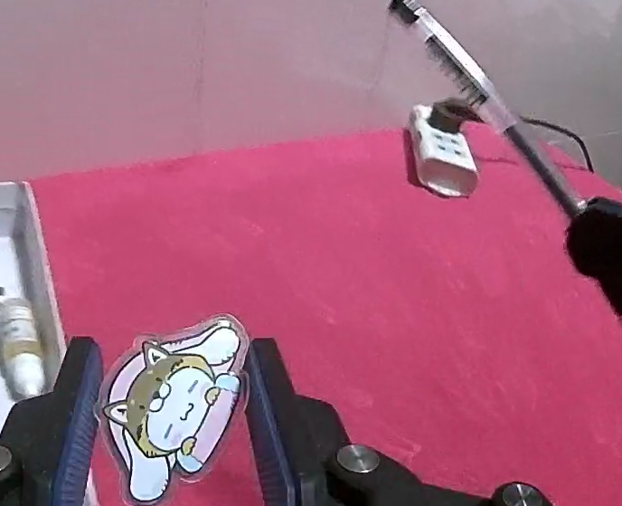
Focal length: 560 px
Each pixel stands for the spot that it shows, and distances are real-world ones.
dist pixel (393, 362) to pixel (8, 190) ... 10.1 inches
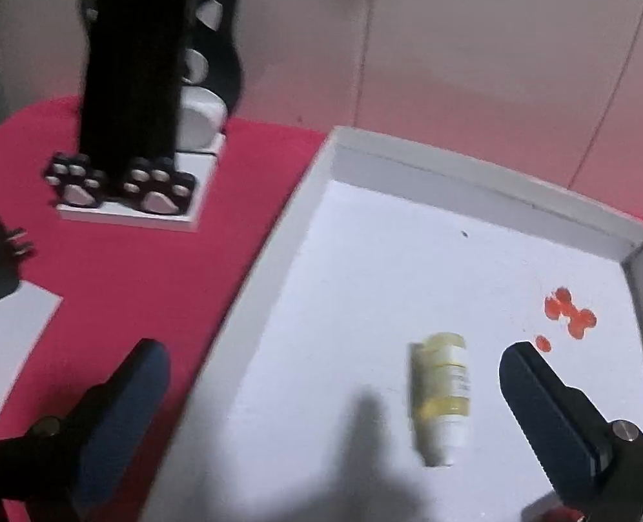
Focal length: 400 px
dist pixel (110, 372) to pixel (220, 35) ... 8.1 inches
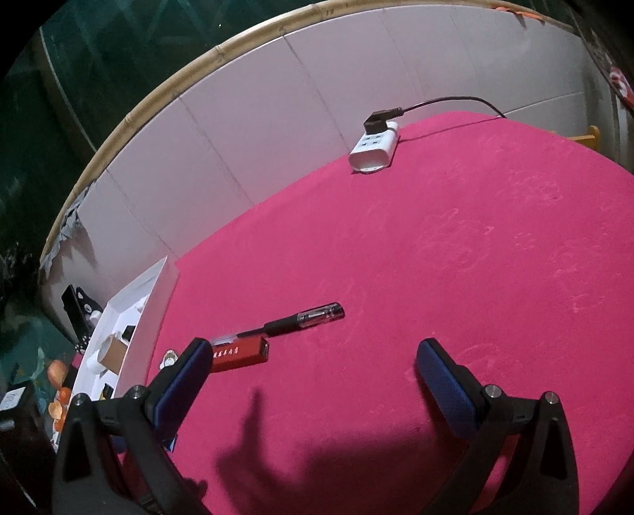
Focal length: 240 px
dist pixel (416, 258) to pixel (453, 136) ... 9.2 inches
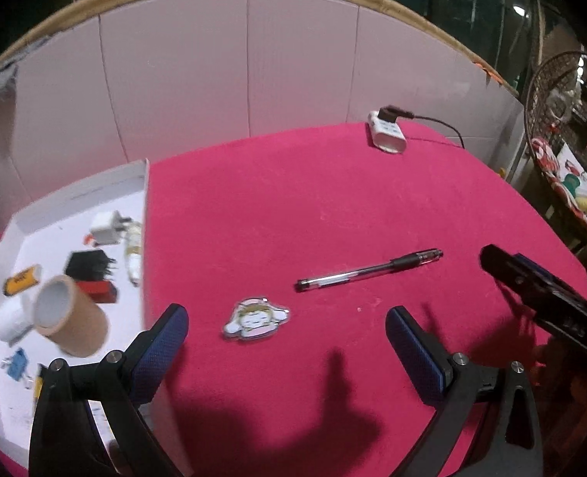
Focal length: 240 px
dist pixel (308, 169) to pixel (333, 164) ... 1.5 inches
